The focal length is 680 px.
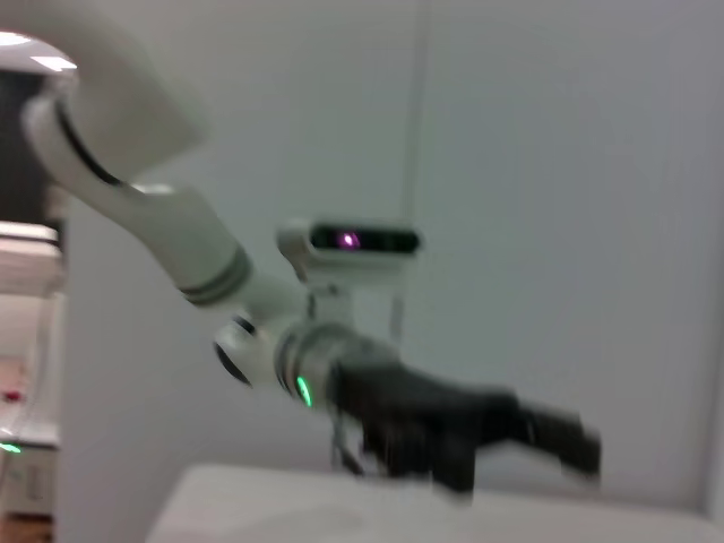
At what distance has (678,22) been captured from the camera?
0.75 m

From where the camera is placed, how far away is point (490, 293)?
2.561ft

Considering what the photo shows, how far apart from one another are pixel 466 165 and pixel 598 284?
205mm

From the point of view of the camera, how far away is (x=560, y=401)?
80.0cm

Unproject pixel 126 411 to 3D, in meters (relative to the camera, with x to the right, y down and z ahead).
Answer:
(-0.268, 0.152, 0.760)

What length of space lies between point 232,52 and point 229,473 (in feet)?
1.47

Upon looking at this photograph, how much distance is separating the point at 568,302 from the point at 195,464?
0.46m

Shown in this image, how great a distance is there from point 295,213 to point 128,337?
0.23 m

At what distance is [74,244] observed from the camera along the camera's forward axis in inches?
28.87

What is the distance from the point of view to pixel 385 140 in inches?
29.60

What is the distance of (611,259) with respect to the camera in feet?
2.57

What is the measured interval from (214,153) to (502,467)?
48.5cm

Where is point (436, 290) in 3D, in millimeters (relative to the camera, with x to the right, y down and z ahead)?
(75, 19, 776)

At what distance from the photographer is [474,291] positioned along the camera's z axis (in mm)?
779

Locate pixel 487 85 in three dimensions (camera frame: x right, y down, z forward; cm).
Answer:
(12.8, -20.5, 75.0)

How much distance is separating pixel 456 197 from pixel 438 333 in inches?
6.12

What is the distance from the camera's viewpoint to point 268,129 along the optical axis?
2.443ft

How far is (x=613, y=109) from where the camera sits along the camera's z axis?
759 millimetres
